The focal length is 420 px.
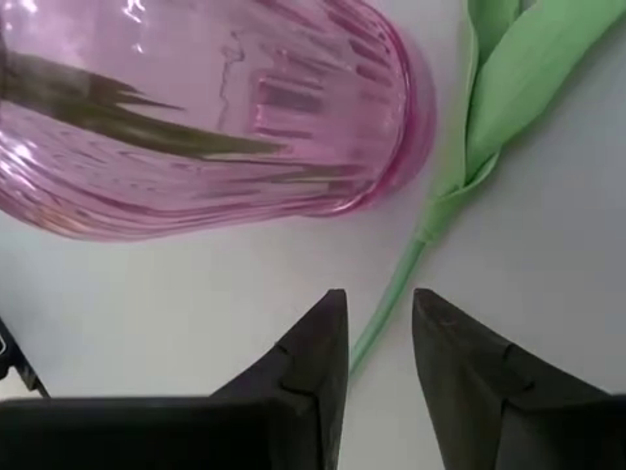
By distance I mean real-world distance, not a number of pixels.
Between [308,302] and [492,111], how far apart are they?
8.8 centimetres

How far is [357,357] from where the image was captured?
144 mm

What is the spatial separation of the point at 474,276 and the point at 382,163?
1.75 inches

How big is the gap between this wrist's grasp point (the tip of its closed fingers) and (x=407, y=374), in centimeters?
4.0

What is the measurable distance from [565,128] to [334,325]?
78 mm

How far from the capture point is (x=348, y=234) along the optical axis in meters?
0.14

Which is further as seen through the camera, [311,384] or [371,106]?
[371,106]

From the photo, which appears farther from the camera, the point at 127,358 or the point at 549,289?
the point at 127,358

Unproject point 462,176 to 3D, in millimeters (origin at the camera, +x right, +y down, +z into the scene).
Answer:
(42, -16, 116)

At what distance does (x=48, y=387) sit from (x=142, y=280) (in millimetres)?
127

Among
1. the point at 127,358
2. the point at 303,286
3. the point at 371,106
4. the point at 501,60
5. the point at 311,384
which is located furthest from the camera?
the point at 127,358

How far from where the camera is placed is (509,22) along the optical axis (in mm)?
106

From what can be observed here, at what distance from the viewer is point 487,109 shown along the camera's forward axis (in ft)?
0.36

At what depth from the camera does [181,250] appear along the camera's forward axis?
0.19 metres

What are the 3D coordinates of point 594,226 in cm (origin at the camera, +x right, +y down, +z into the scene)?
(7.1, -0.2, 10.2)

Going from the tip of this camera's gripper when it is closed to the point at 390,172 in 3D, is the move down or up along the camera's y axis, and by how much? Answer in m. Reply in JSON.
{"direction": "up", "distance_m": 0.039}

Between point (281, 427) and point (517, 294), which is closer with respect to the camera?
point (281, 427)

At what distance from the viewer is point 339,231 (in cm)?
14.4

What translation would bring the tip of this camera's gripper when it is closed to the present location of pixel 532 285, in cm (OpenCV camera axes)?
(4.3, -0.6, 0.4)

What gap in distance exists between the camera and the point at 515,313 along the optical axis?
0.12m

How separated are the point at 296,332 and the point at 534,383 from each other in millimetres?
40

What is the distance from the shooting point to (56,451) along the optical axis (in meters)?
0.04

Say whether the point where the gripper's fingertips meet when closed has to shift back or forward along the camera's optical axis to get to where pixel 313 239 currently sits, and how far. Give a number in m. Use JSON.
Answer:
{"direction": "forward", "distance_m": 0.042}

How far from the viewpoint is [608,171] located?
0.324 ft

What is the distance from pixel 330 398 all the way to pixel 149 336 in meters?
0.17

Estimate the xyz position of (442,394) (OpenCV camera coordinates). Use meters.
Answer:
(0.025, 0.031, 0.080)

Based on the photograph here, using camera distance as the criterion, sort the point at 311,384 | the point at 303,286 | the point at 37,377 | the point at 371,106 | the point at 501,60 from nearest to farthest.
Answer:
the point at 311,384, the point at 501,60, the point at 371,106, the point at 303,286, the point at 37,377
